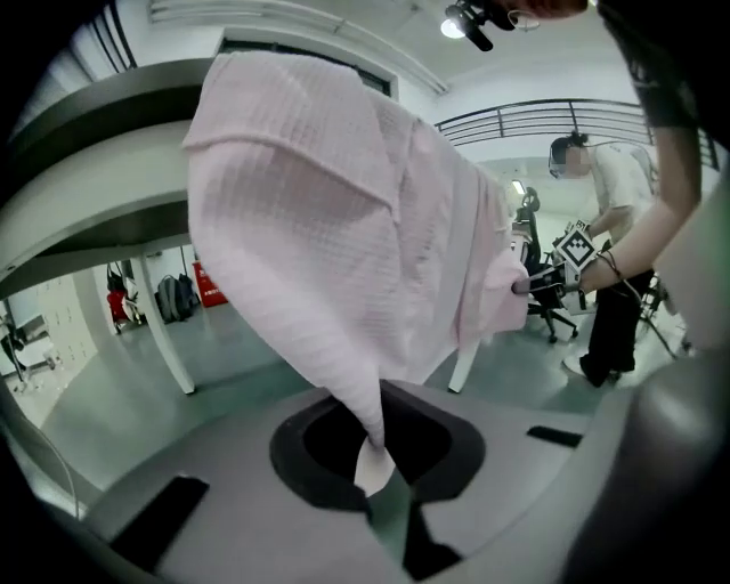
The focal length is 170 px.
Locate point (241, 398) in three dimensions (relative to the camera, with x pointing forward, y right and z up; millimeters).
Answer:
(673, -641, -531)

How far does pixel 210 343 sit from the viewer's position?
1037 mm

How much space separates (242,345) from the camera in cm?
105.7

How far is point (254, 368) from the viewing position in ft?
2.840

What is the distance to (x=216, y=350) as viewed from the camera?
97.4cm

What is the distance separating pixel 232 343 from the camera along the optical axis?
3.460 ft

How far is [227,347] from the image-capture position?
1.021m

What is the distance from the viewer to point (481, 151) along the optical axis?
8.327 ft

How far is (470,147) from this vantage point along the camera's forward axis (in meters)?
2.689

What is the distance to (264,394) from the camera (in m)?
0.716

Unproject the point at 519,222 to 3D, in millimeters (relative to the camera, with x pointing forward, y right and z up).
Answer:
(1956, 2231, 1048)

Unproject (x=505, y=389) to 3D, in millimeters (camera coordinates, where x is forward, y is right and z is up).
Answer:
(620, 646, -451)
